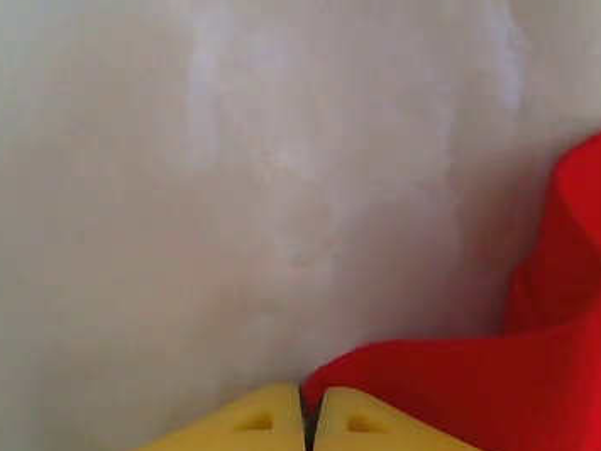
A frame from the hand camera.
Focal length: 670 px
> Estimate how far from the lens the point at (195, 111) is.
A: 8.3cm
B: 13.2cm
A
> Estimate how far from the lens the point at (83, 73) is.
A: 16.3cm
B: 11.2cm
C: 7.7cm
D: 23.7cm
C
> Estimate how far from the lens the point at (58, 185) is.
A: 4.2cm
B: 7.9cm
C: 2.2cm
B
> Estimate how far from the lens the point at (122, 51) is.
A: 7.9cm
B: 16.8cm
A
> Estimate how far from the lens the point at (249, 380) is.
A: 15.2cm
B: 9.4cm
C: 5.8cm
B
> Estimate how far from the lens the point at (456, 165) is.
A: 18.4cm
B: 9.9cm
B
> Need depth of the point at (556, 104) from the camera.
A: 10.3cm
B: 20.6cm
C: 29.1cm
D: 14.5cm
A
